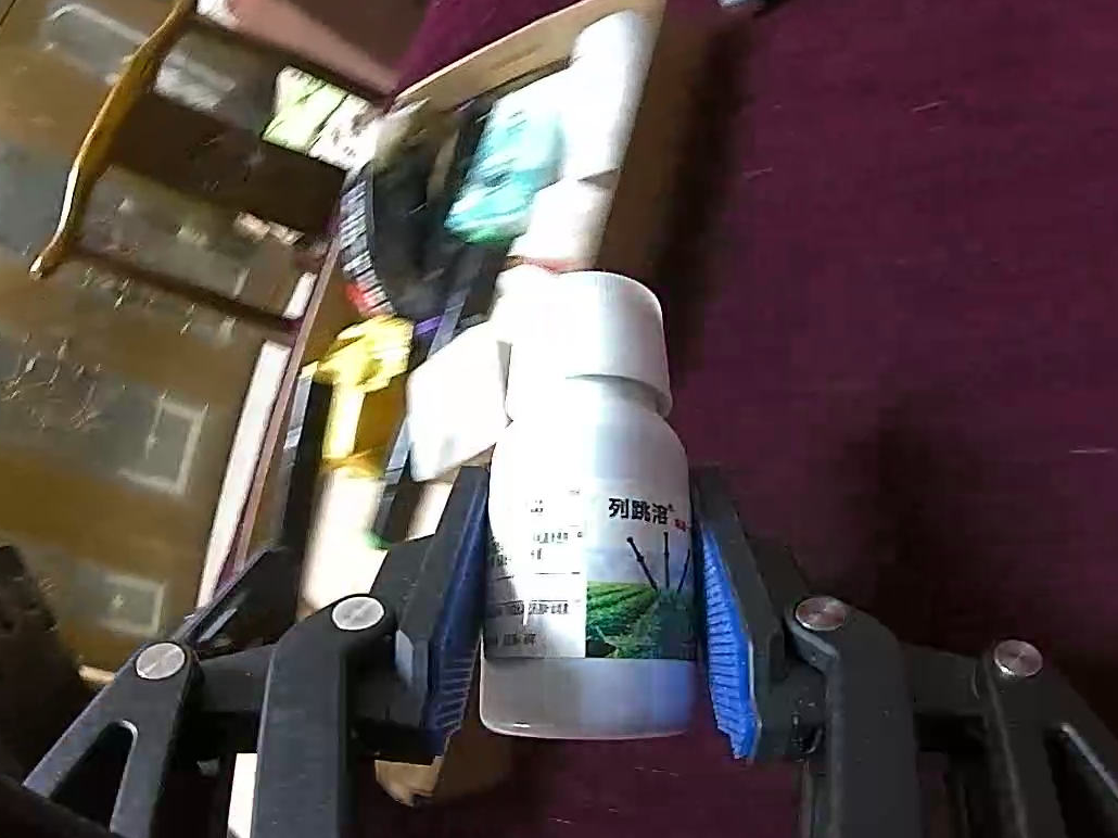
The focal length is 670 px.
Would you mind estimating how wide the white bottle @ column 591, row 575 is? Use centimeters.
roughly 3.1 cm
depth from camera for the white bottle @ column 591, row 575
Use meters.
roughly 0.091 m
